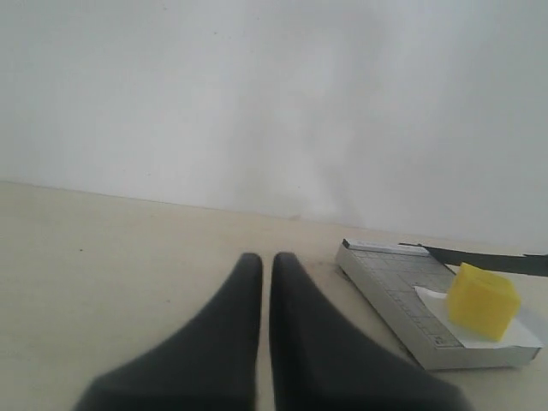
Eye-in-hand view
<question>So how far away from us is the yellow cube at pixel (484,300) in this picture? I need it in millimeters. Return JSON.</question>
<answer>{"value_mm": 507}</answer>
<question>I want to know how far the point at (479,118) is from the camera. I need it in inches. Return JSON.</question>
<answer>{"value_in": 32.0}</answer>
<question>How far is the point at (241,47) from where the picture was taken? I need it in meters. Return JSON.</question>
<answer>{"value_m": 0.623}</answer>
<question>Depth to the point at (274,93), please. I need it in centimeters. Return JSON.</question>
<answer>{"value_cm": 66.8}</answer>
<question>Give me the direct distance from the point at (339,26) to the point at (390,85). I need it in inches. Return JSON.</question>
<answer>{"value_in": 5.7}</answer>
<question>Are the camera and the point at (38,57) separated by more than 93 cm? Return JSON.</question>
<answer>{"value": false}</answer>
